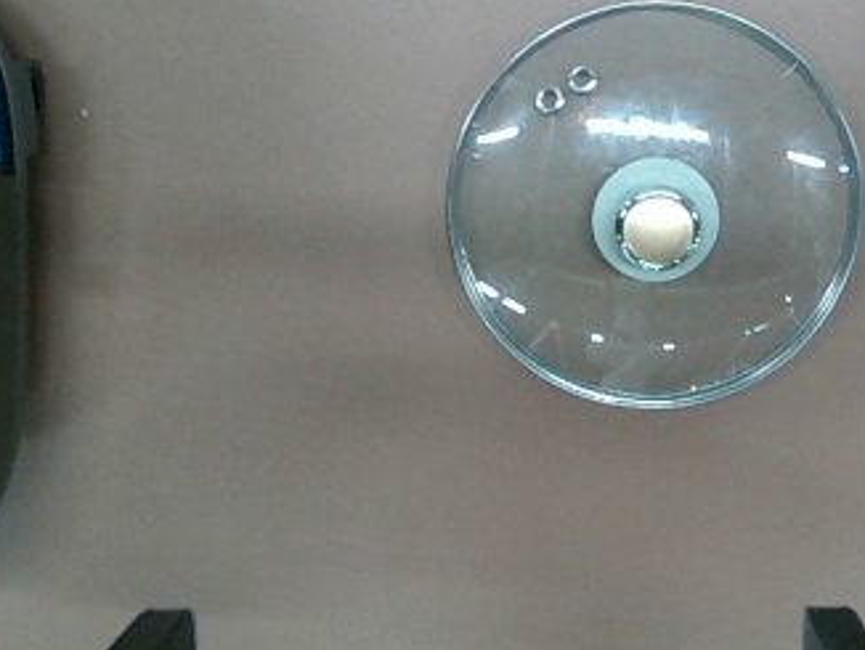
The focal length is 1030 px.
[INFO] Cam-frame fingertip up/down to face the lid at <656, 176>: Up
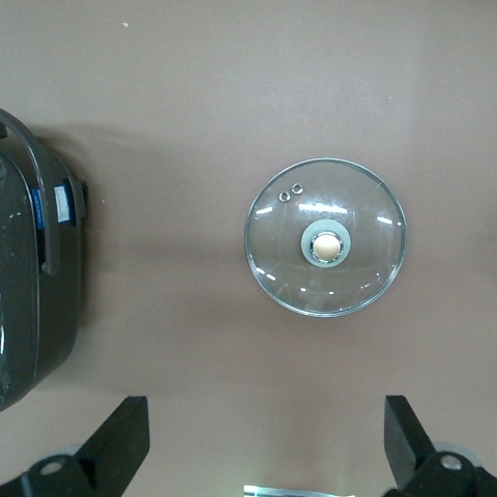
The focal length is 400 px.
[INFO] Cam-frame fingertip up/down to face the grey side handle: Up
